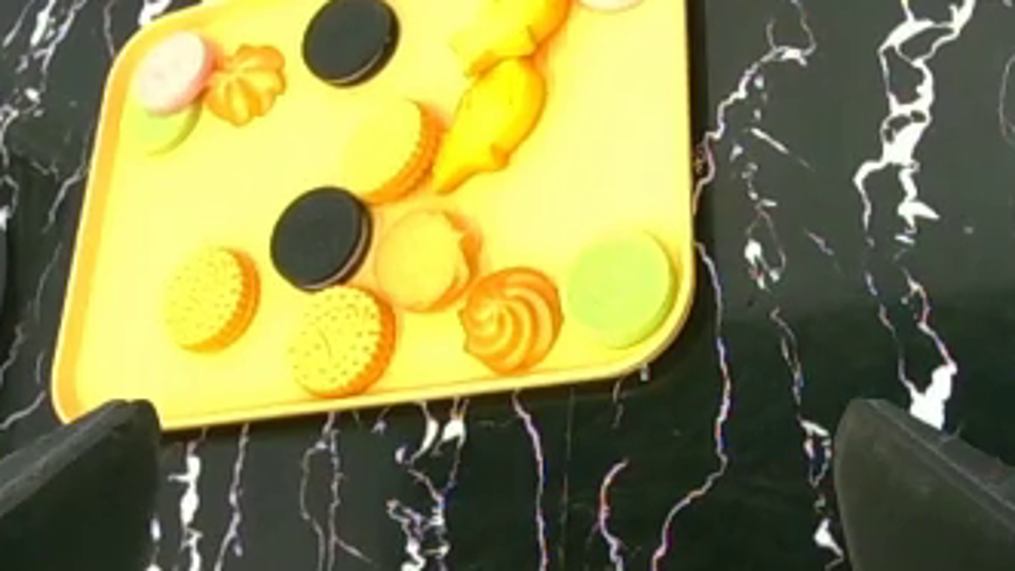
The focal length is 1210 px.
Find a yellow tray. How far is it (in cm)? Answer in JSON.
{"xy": [605, 158], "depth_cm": 47.1}
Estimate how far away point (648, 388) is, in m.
0.431
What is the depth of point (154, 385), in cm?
53.5
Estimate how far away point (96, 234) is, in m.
0.584
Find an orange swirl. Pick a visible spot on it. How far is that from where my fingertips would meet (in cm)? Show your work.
Where the fingertips would meet: pixel (491, 434), depth ≈ 14.9 cm
Orange swirl: pixel (510, 317), depth ≈ 44.9 cm
Forward = object depth - fingertip depth = 44.9 - 14.9 = 30.0 cm
Right of the fingertips ≈ 0.3 cm
Down from the fingertips ≈ -0.4 cm
Straight-line distance = √(forward² + right² + down²) = √(30.0² + 0.3² + (-0.4)²) = 30.0 cm
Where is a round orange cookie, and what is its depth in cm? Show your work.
Location: (341, 348)
Edges: (341, 287), (341, 394)
Size in the image = 394 - 287 = 107 px
Actual size ≈ 4.5 cm
Distance from the camera = focal length × actual size / size in the image = 1210 × 4.5 / 107 = 50.9 cm
